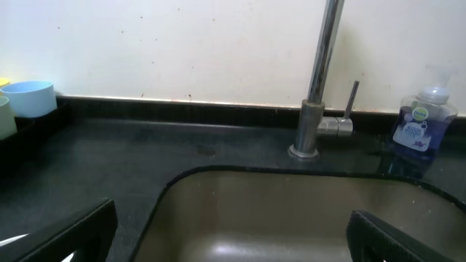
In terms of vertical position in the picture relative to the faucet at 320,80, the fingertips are further down.
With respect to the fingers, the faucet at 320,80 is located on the right.
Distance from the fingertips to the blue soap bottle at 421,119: 42.9 centimetres.
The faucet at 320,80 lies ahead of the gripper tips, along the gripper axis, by 28.1 centimetres.
